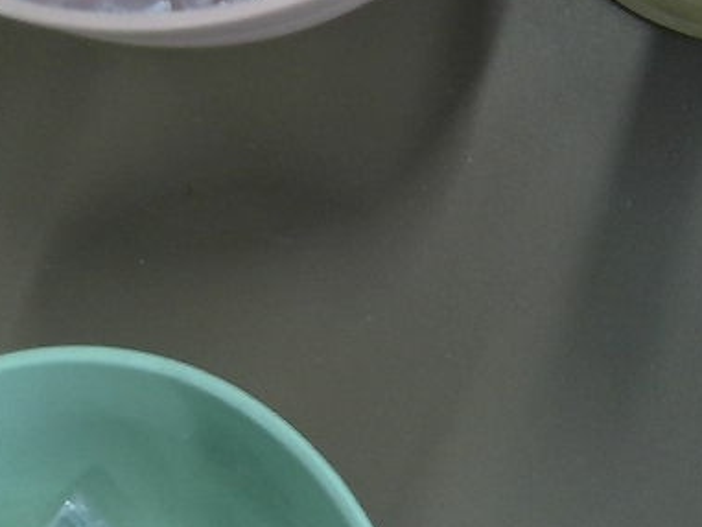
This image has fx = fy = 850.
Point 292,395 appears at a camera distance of 25.9 centimeters.
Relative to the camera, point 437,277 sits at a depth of 25.7 centimeters.
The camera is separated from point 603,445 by 25.3 centimeters.
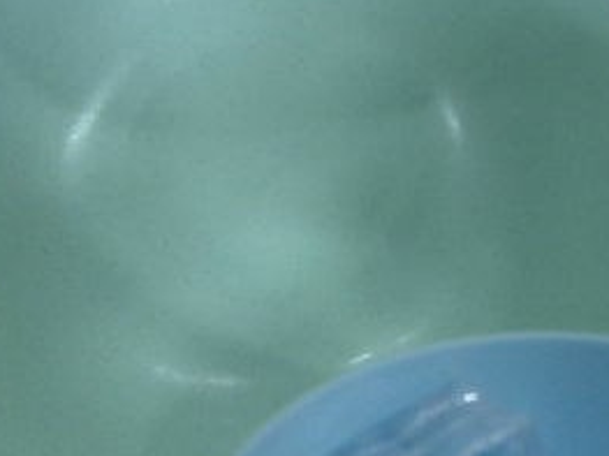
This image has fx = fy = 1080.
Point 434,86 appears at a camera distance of 22.5 centimeters.
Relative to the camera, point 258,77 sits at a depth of 22.2 centimeters.
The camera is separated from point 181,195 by 22.5 centimeters.
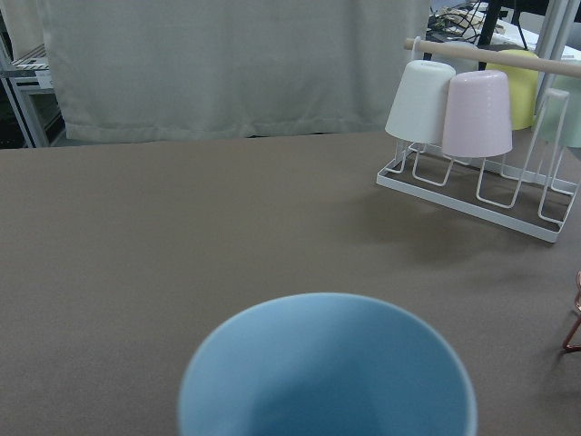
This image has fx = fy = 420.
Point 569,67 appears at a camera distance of 42.5 centimeters.
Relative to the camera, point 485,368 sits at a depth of 34.3 centimeters.
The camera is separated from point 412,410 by 15.7 centimeters.
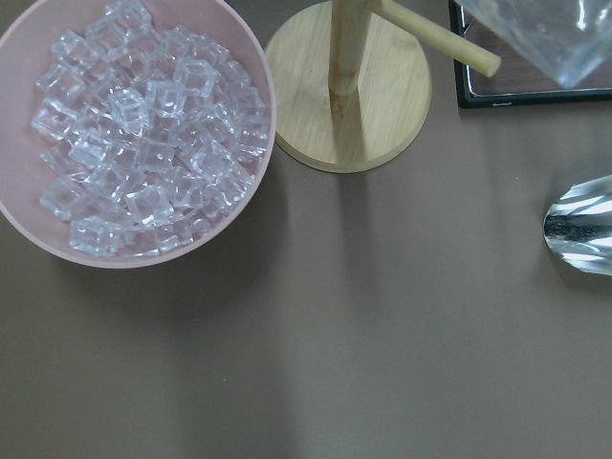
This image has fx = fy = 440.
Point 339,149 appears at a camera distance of 37.3 centimeters.
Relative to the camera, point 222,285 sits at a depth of 37.4 centimeters.
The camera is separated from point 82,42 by 32.6 centimeters.
